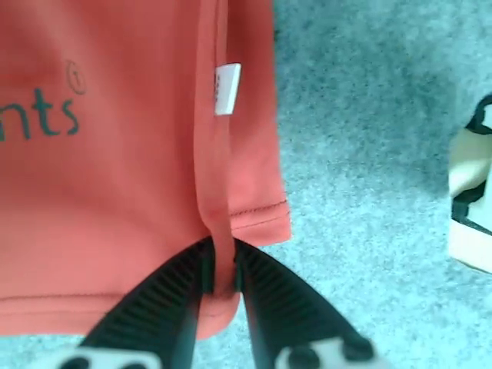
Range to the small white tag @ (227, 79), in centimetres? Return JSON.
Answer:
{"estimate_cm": 12.0}
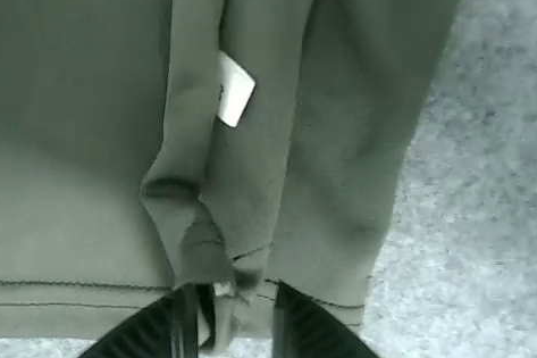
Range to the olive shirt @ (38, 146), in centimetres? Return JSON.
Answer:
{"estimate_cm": 14.6}
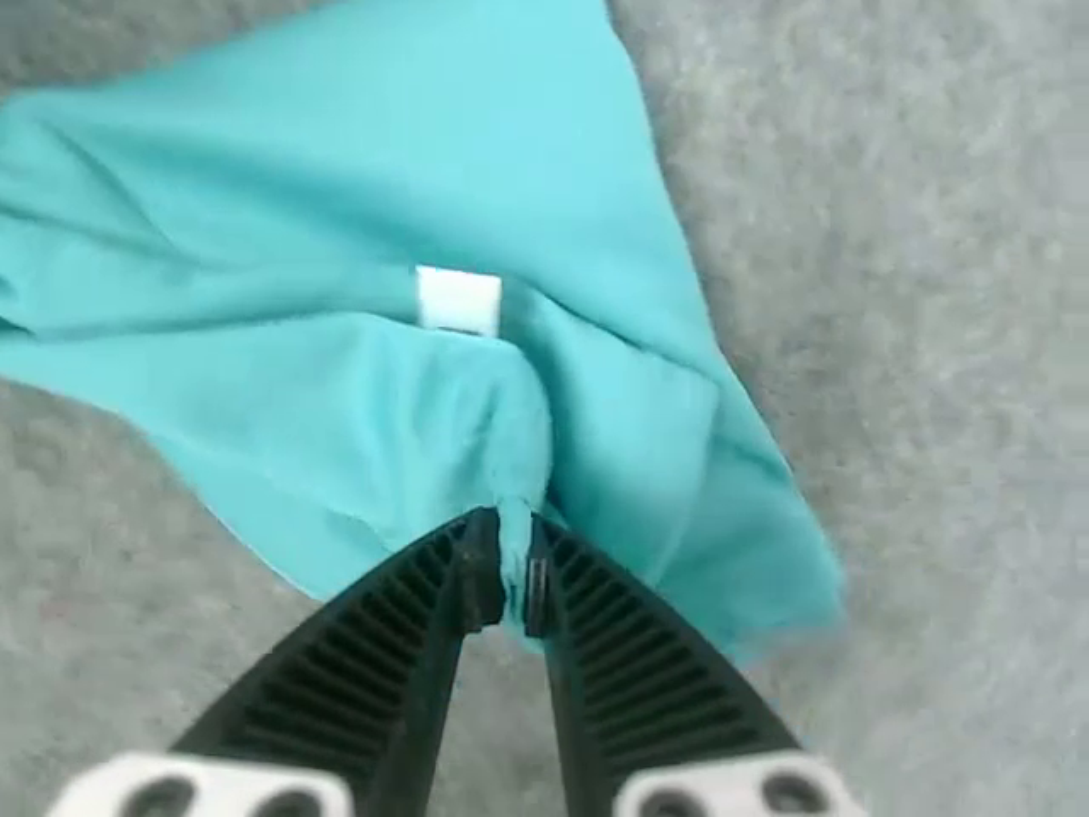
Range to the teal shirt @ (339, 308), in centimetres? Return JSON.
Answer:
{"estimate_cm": 14.8}
